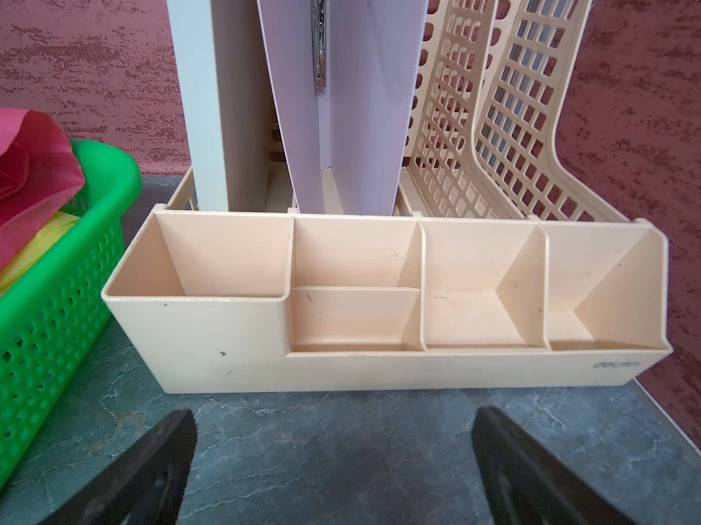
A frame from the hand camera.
> From this vantage point, how far off is the basket seen at (x=24, y=364)? Use centimetres. No need to be exact.
about 14 centimeters
> Compare the depth of the surface at (x=677, y=252) and the surface at (x=390, y=95). Which is farther?
the surface at (x=677, y=252)
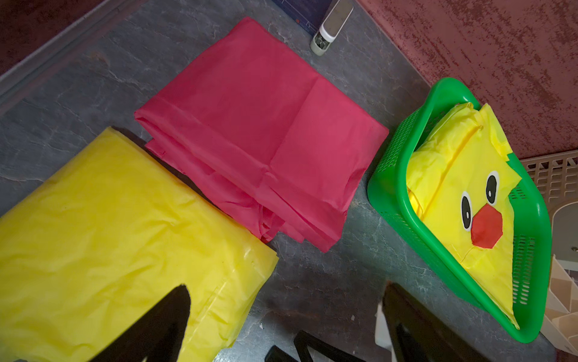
> From this vantage point, how far off is the surface at (x=497, y=335)? Use centimetres. No need to be exact.
about 44 centimeters
> Compare the depth of the surface at (x=192, y=266) and the surface at (x=499, y=309). Which is farther?
the surface at (x=499, y=309)
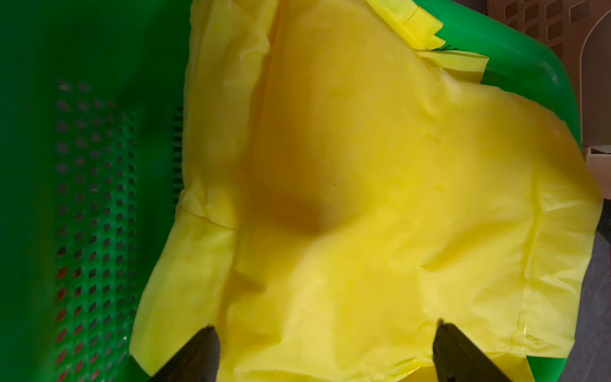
> From this vantage point, how far off is the surface at (x=26, y=72)? Use centimetres. No need to be exact.
about 10 centimeters
> Compare the depth of the raincoat seen at (x=362, y=196) and the surface at (x=603, y=302). Which is farther?
the surface at (x=603, y=302)
